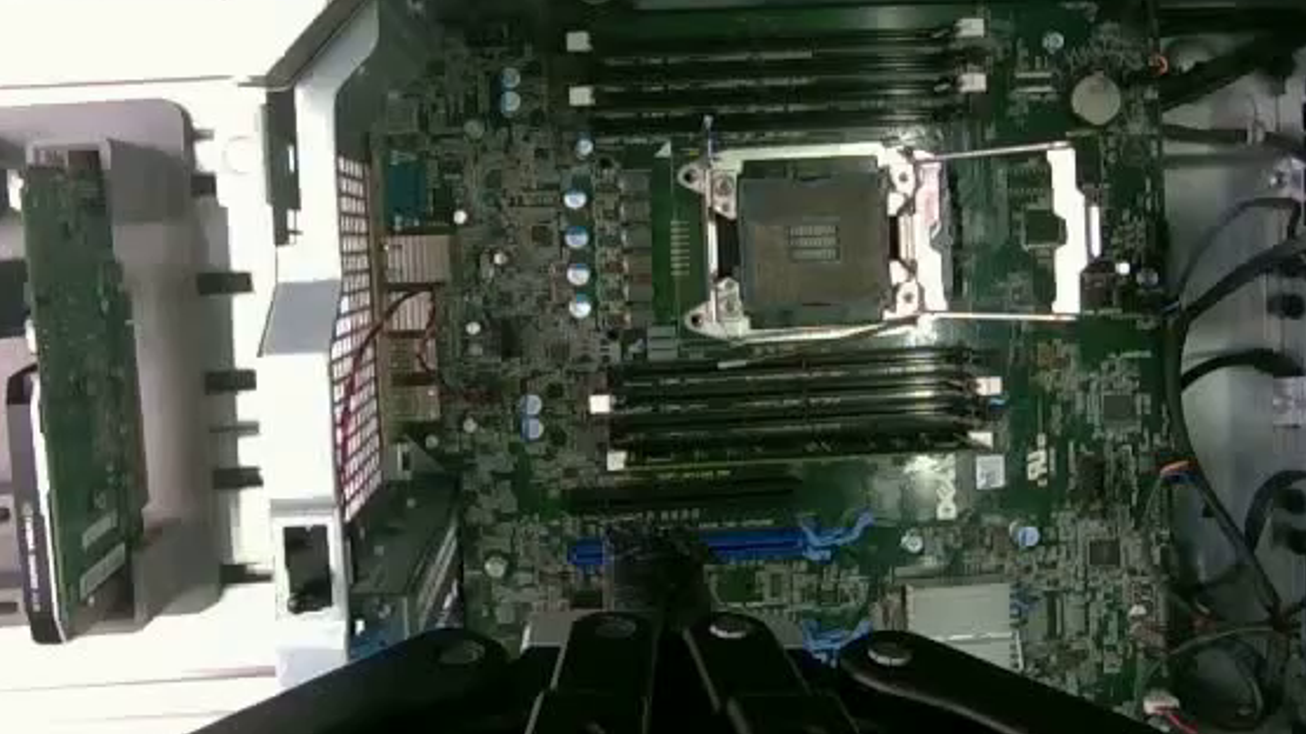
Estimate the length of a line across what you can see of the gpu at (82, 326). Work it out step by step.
Physical span ≈ 16.3 cm
Endpoints: (80, 151), (88, 626)
Apparent span = √((88 − 80)² + (626 − 151)²) = 475 px
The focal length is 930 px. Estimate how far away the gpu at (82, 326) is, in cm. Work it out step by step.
Depth = focal length × physical span / apparent span = 930 × 16.3 / 475 = 31.9 cm
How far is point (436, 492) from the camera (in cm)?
33.7
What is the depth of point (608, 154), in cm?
35.8
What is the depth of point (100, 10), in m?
0.370
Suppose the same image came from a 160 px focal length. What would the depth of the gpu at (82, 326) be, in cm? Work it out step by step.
Depth = focal length × physical span / apparent span = 160 × 16.3 / 475 = 5.5 cm
